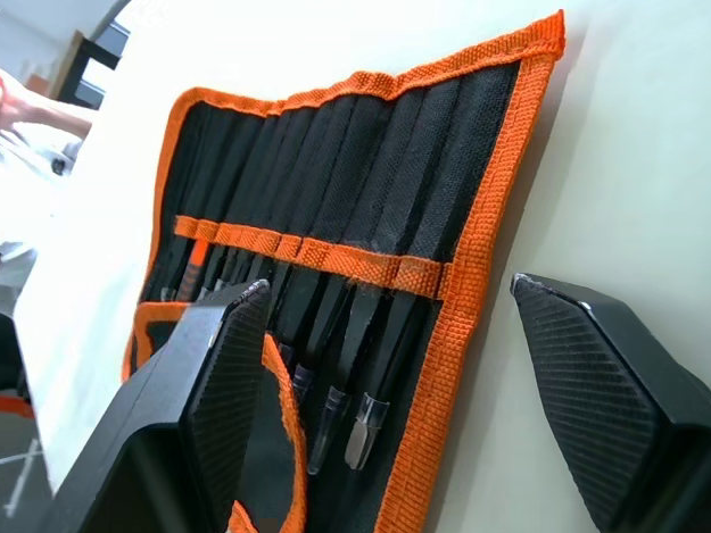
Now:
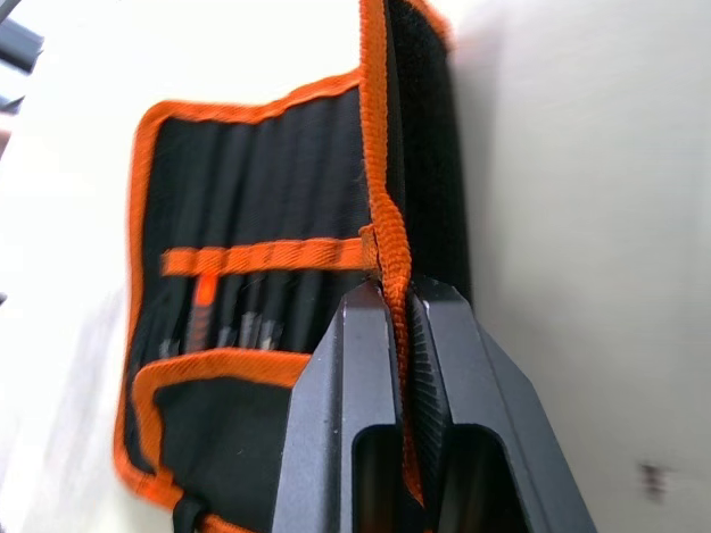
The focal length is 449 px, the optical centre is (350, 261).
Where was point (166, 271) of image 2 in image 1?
[174, 231]
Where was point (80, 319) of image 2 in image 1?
[120, 267]
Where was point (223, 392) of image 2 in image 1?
hidden
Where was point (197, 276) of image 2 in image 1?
[194, 241]
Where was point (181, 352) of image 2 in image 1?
[173, 299]
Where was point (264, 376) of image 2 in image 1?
hidden
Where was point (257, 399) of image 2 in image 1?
hidden
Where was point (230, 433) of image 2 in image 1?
hidden
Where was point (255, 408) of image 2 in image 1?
hidden
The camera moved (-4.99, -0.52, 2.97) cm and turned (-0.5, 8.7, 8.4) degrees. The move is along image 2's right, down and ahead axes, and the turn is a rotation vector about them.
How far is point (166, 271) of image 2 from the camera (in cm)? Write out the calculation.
Same point in image 1: (174, 231)
Lens distortion: small
Corrected for the turn = (174, 231) rotated by (0.5, -8.7, -8.4) degrees = (87, 258)
Disparity in x = 87 - 166 = -79 px
Pixels from centre = 87 - 350 = -263 px
Depth = (focal length * move right - pixels from centre * move ahead) / disparity = (449 * (-4.99) - (-263) * 2.97) / (-79) = (-2240.51 - (-781.11)) / (-79) = -1459.4 / (-79) = 18.5 cm
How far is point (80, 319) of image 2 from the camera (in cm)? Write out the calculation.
Same point in image 1: (120, 267)
Lens distortion: small
Corrected for the turn = (120, 267) rotated by (0.5, -8.7, -8.4) degrees = (30, 306)
Disparity in x = 30 - 80 = -50 px
Pixels from centre = 30 - 350 = -320 px
Depth = (focal length * move right - pixels from centre * move ahead) / disparity = (449 * (-4.99) - (-320) * 2.97) / (-50) = (-2240.51 - (-950.4)) / (-50) = -1290.11 / (-50) = 25.8 cm
